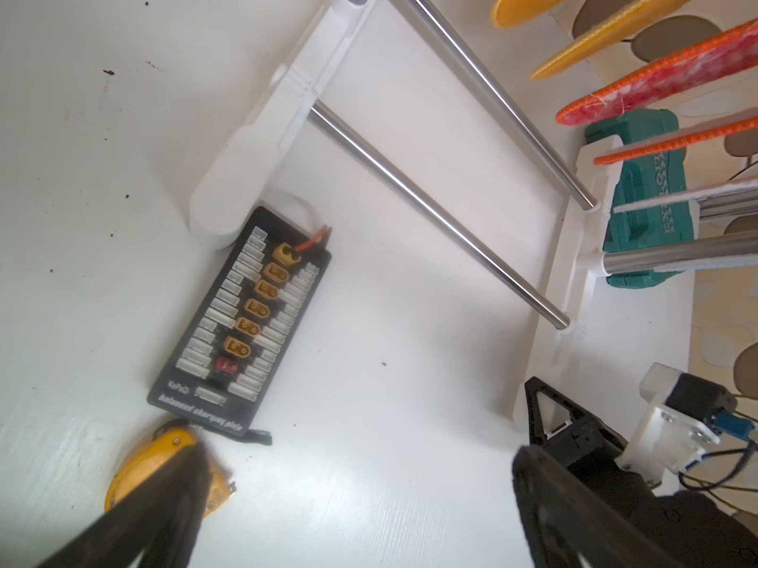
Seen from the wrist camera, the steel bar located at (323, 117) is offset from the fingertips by 34 millimeters left.
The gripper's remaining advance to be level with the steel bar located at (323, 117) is 246 millimeters.
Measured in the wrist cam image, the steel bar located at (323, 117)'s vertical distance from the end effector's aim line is 84 millimeters up.
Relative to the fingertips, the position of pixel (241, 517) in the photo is lower.
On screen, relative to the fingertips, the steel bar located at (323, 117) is higher.
